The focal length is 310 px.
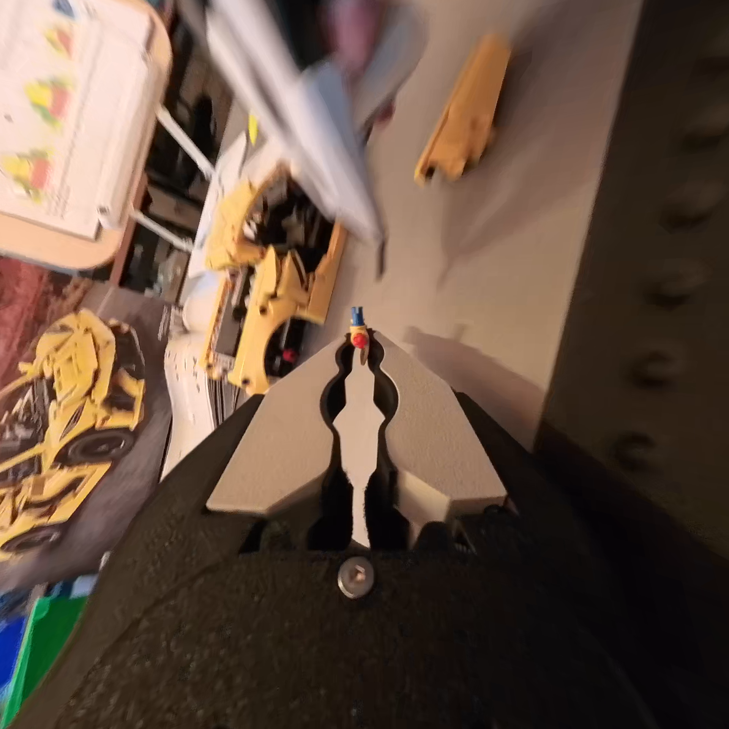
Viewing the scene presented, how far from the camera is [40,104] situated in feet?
1.150

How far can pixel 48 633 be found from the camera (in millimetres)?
312

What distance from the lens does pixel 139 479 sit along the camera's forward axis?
0.431 meters

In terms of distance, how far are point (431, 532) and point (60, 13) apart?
634 mm

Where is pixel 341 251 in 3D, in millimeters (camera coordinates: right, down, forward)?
(-17, -83, 225)

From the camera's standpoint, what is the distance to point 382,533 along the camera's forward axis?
5.85 inches

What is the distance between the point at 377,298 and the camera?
0.616ft

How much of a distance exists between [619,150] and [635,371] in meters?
0.071

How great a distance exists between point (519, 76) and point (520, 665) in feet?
0.700

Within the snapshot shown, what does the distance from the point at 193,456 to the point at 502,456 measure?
76mm

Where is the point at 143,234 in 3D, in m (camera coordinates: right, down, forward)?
(-1.070, -0.628, 1.482)

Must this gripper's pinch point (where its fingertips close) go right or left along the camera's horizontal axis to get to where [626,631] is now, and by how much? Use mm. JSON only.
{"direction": "right", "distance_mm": 41}

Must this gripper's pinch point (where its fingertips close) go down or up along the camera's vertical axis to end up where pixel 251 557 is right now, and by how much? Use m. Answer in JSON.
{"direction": "down", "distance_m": 0.047}

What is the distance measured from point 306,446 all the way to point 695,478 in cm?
9.0

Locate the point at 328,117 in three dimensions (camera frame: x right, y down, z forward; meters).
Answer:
(-0.012, -0.081, 0.100)

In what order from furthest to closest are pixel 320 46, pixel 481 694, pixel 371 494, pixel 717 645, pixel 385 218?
1. pixel 385 218
2. pixel 371 494
3. pixel 320 46
4. pixel 717 645
5. pixel 481 694

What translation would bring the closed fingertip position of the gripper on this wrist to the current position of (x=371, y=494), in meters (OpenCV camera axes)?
(0.004, 0.083, 0.008)

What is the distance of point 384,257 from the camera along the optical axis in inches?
7.51

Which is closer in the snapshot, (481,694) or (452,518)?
(481,694)

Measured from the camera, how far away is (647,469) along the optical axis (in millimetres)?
75

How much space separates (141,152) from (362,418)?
46.3 centimetres

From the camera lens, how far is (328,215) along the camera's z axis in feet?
0.790

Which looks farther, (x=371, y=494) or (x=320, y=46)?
(x=371, y=494)

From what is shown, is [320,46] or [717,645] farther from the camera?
[320,46]

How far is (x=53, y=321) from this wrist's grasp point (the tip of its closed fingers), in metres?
0.451

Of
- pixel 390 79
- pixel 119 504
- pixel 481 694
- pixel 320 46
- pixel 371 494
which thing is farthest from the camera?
pixel 119 504

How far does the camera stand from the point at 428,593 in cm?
4.8
